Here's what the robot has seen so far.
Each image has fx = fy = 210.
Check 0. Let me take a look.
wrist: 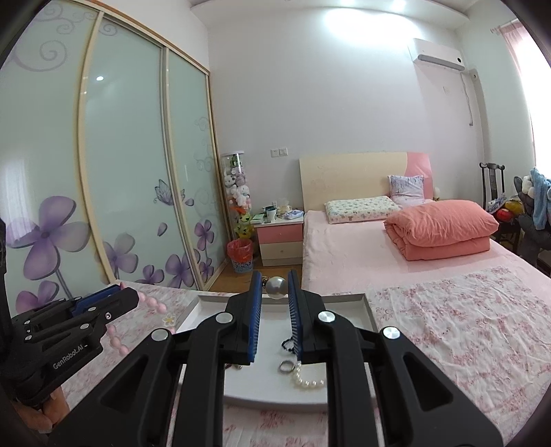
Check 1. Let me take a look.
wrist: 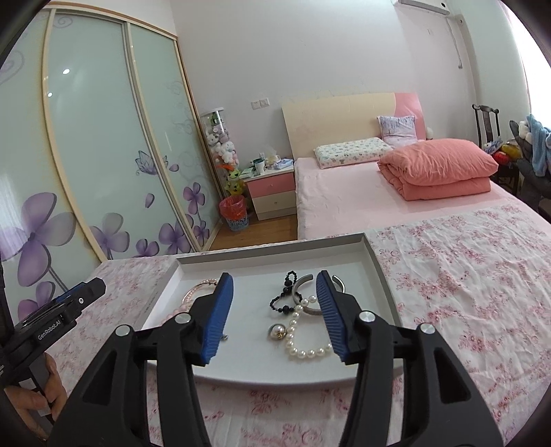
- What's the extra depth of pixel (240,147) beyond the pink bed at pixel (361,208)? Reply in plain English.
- It's 1.10 metres farther away.
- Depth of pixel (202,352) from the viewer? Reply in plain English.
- That's 0.06 metres.
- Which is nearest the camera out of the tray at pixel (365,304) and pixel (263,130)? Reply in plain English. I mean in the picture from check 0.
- It's the tray at pixel (365,304).
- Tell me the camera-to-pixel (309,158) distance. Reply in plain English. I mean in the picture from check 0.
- I'd say 2.07 metres.
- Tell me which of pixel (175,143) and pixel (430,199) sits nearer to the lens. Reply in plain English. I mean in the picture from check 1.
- Pixel (430,199), by the look of it.
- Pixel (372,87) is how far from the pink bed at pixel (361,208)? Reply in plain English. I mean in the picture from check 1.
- Straight line: 1.55 metres.
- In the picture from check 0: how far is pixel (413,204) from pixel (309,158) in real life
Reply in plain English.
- Estimated: 1.14 metres.
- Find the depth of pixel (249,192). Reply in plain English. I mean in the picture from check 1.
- It's roughly 2.10 metres from the lens.
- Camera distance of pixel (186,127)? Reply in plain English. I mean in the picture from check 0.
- The depth is 1.62 metres.
